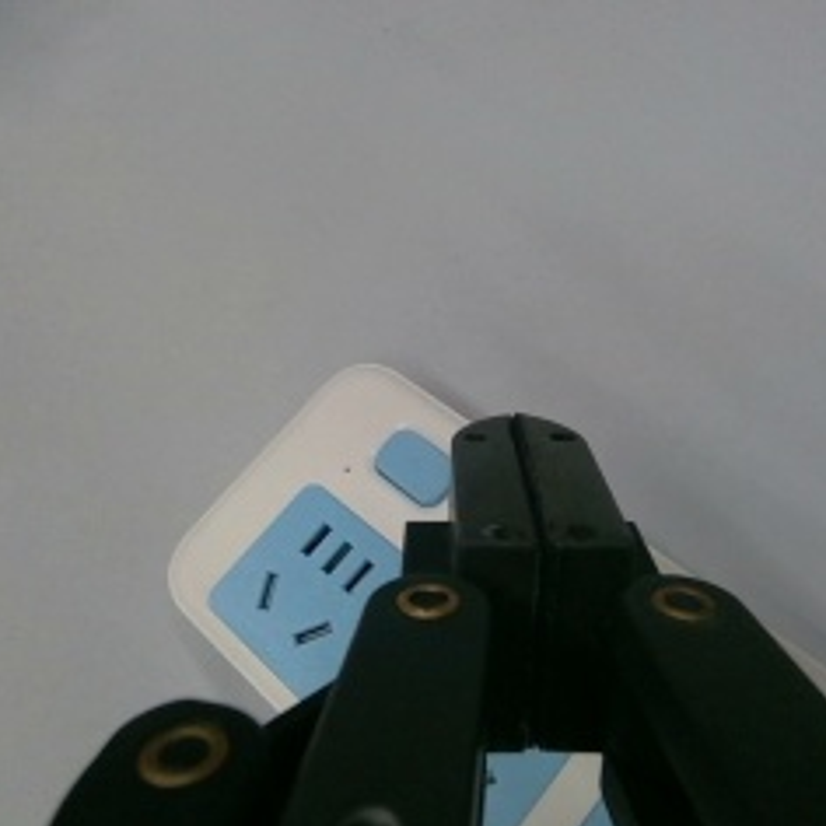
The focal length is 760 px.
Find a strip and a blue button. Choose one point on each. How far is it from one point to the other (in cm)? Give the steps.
Strip: at (295, 540), depth ≈ 16.2 cm
Blue button: at (414, 467), depth ≈ 16.4 cm
Gap in the image plane ≈ 3.0 cm
Depth gap = 16.4 − 16.2 = 0.2 cm
Straight-line distance = √(gap in the image plane² + depth gap²) = √(3.0² + 0.2²) = 3.0 cm
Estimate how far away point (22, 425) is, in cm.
22.6
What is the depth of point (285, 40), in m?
0.278
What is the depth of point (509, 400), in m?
0.200
